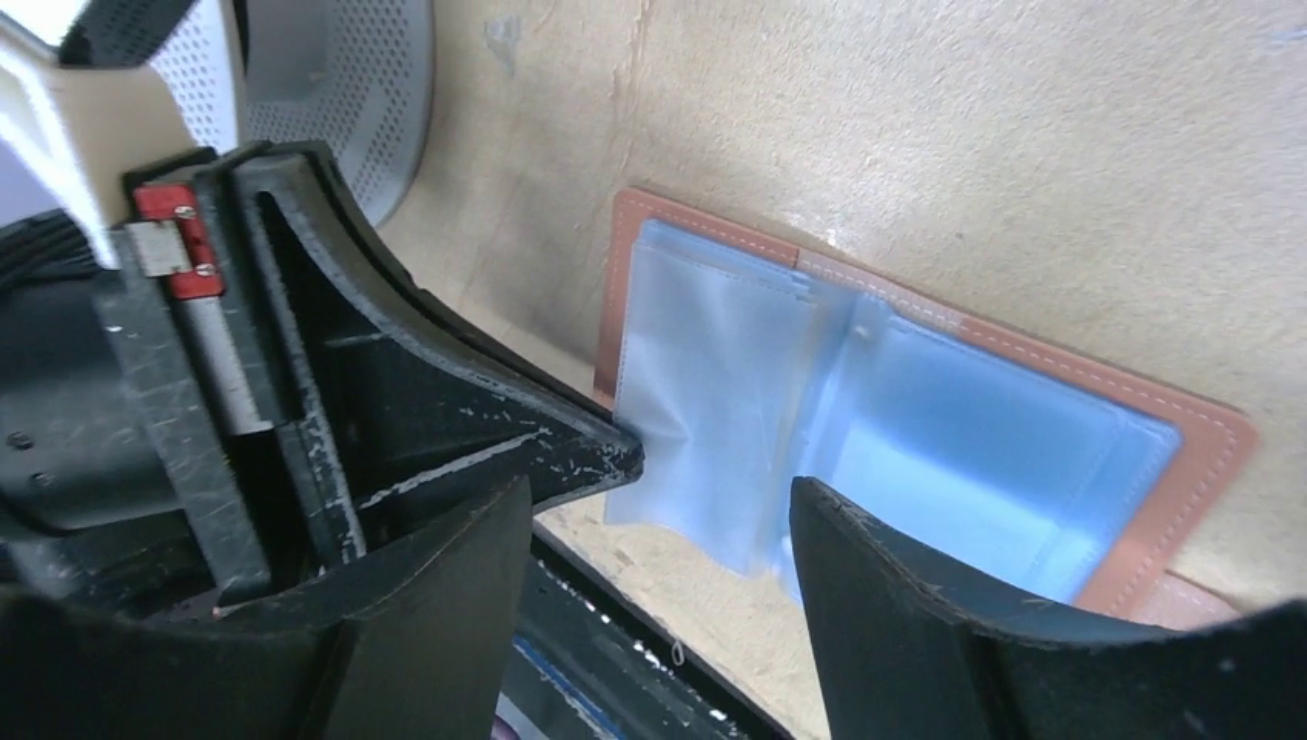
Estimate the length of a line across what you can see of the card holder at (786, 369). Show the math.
Actual span ≈ 16.3 cm
Edge pixels: (600, 345), (1168, 556)
Span in pixels = √((1168 - 600)² + (556 - 345)²) = 606 px
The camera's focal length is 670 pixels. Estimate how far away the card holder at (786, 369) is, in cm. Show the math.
Distance = focal length · actual span / span in pixels = 670 · 16.3 / 606 = 18.0 cm
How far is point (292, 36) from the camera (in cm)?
24.4
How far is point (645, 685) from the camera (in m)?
0.281
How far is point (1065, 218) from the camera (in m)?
0.135
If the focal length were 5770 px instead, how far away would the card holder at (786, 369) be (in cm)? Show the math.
Distance = focal length · actual span / span in pixels = 5770 · 16.3 / 606 = 155.2 cm
